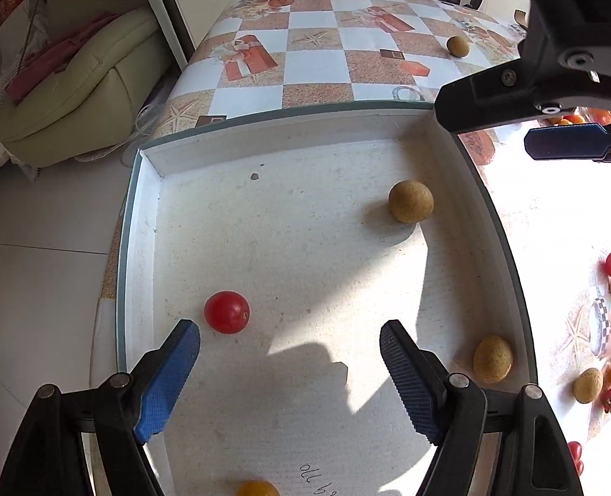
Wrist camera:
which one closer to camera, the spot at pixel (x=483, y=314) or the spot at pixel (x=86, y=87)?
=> The spot at pixel (x=483, y=314) is the nearer one.
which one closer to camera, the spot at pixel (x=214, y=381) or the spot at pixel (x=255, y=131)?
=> The spot at pixel (x=214, y=381) is the nearer one.
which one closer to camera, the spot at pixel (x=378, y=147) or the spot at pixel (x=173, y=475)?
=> The spot at pixel (x=173, y=475) is the nearer one.
